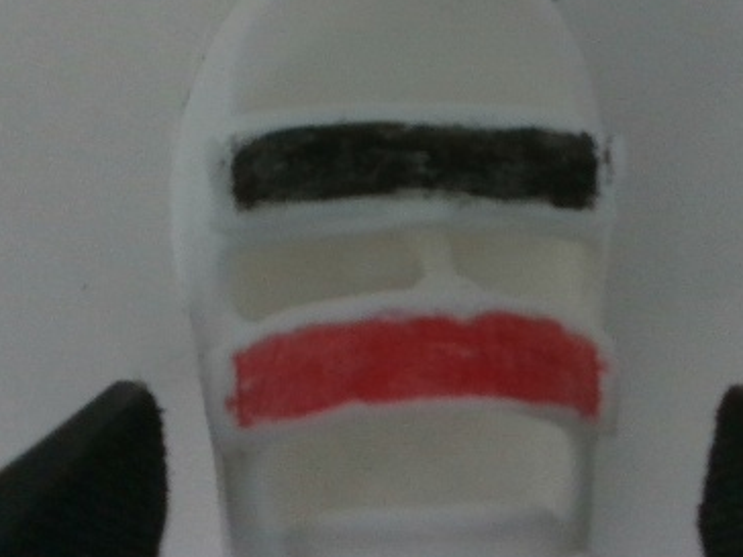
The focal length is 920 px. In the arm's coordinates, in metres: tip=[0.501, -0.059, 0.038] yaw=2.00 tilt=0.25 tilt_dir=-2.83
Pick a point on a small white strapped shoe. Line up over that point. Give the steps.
Small white strapped shoe: at (399, 245)
Spot straight below the gripper: (439, 448)
Error right in the image ≈ -0.006 m
Error up in the image ≈ 0.028 m
Image right, in the arm's axes = (cos(yaw), sin(yaw)) = (cos(2.00), sin(2.00)) = (-0.416, 0.909)
Image up, in the arm's axes = (-sin(yaw), cos(yaw)) = (-0.909, -0.416)
Move = error right * image right + error up * image up = -0.006 * (-0.416, 0.909) + 0.028 * (-0.909, -0.416) = (-0.023, -0.017) m
Goal = tip + move = (0.501, -0.059) + (-0.023, -0.017) = (0.478, -0.076) m
Length of the move = sqrt((-0.023)^2 + (-0.017)^2) = 0.029 m
Lined up before moving (within 0.02 m)? 0.029 >= 0.02, so no
